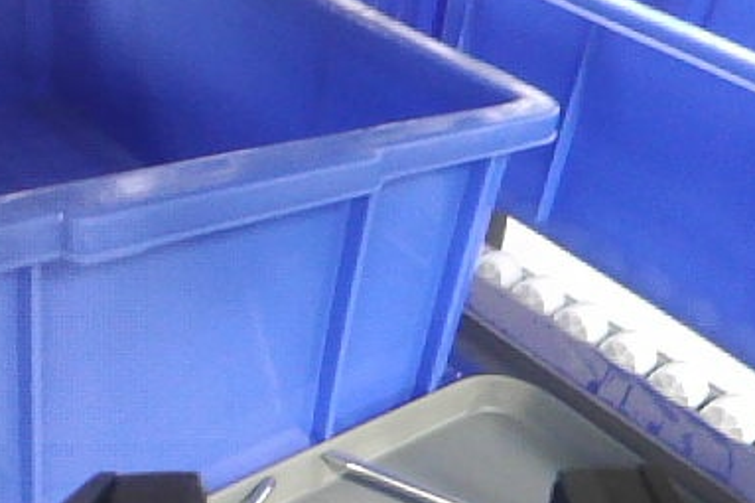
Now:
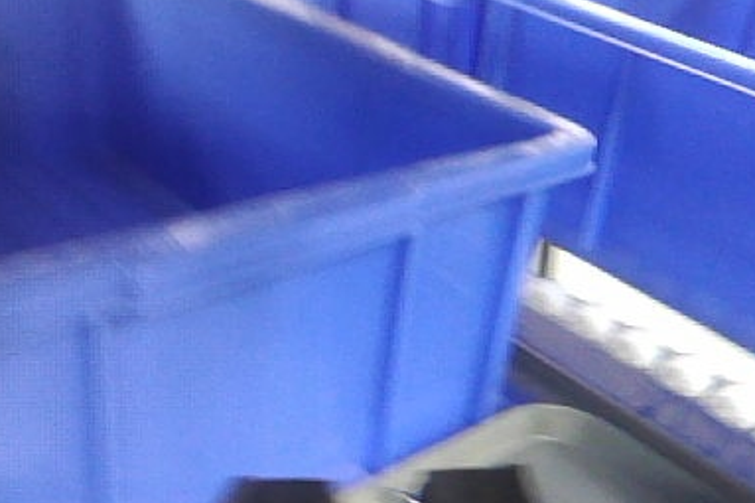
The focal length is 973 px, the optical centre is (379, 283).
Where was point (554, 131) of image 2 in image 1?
[518, 98]
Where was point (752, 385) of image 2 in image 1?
[694, 364]
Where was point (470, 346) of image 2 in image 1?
[420, 313]
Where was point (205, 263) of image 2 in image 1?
[151, 216]
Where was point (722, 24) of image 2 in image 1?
out of view
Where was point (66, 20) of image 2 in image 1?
out of view
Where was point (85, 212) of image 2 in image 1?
[29, 159]
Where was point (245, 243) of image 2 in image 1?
[193, 198]
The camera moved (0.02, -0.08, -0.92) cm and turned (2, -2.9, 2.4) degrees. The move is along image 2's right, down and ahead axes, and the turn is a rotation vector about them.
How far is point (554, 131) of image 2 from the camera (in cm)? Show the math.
Match in image 1: (518, 98)
Lens distortion: small
Corrected for the turn = (518, 98) rotated by (-2, 2.9, -2.4) degrees = (560, 125)
Shift in x = 560 - 554 = 6 px, too small to triangulate
Estimated depth ~ 44.2 cm
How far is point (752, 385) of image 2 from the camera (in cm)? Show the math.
Match in image 1: (694, 364)
Lens distortion: small
Corrected for the turn = (694, 364) rotated by (-2, 2.9, -2.4) degrees = (754, 385)
Shift in x = 754 - 752 = 2 px, too small to triangulate
Estimated depth ~ 60.0 cm
